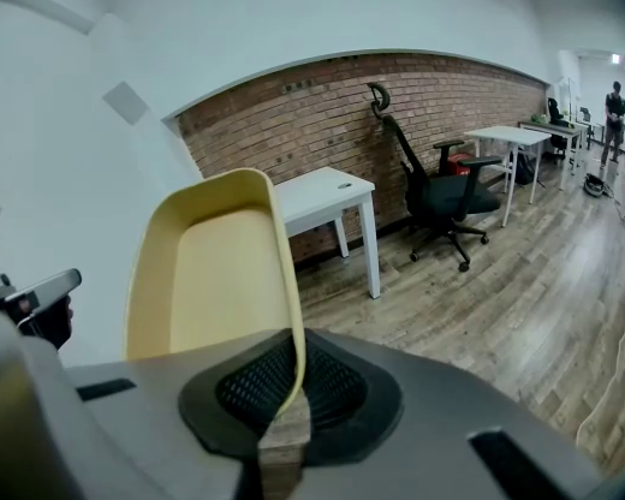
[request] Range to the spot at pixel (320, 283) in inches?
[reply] about 55.8 inches
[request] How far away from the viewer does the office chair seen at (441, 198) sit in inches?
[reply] about 38.1 inches
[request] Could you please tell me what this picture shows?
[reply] It shows a wide-angle view of a room with white desks and a black office chair along a brick wall, with a pale yellow container held up close to the camera.
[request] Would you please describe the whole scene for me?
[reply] A pale yellow container is seen up close beside the grey and black parts of the gripper. Behind it, white desks and a black office chair stand along a brick wall on a wood-look floor. A person is standing in the background at the far right.
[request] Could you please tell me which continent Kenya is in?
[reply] Africa
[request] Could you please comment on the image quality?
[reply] The image is a little soft, with strong wide-angle distortion.
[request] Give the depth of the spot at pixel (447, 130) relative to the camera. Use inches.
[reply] about 48.3 inches
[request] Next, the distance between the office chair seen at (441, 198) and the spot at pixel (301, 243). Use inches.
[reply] about 41.0 inches
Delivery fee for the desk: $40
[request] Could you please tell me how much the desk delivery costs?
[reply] $40
